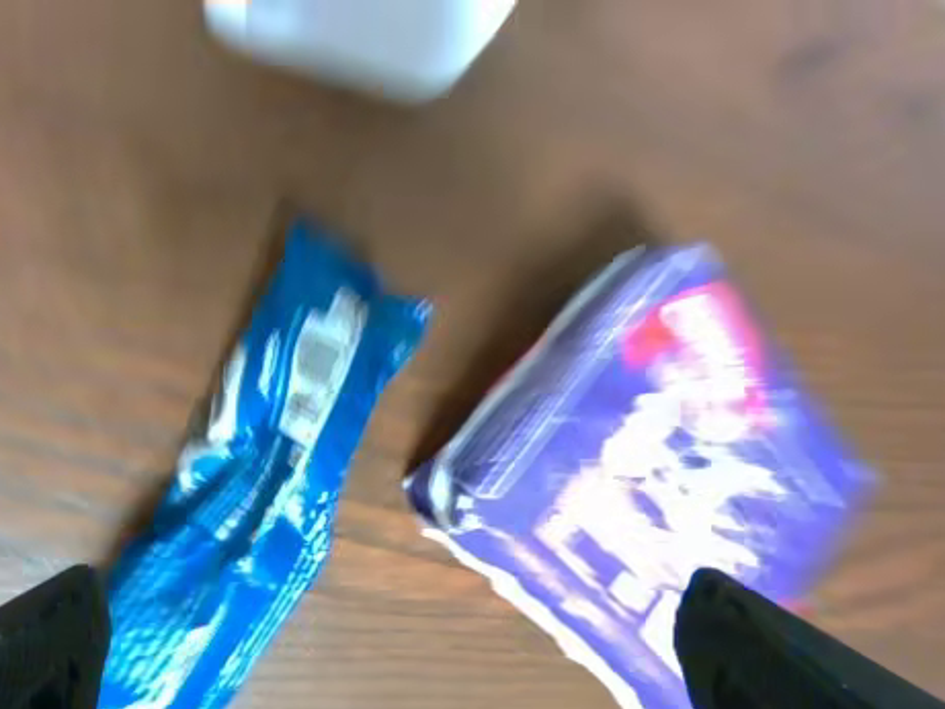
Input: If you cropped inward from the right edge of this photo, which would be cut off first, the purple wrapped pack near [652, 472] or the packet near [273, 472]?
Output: the purple wrapped pack
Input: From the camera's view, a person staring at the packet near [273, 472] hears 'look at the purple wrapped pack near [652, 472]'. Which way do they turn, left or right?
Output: right
